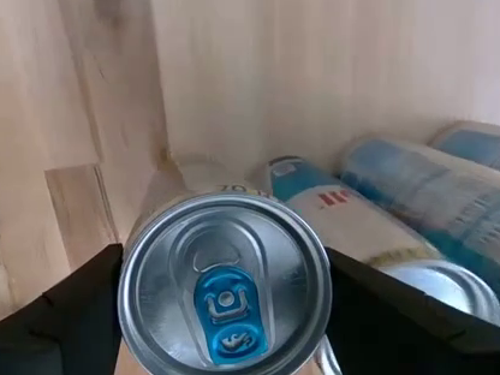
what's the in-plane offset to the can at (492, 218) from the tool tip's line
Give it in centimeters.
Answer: 8.8 right / 0.4 up
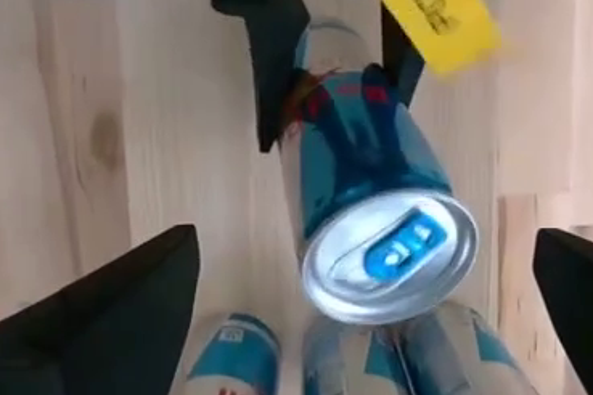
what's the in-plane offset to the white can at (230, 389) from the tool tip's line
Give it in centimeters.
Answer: 5.3 left / 11.2 down
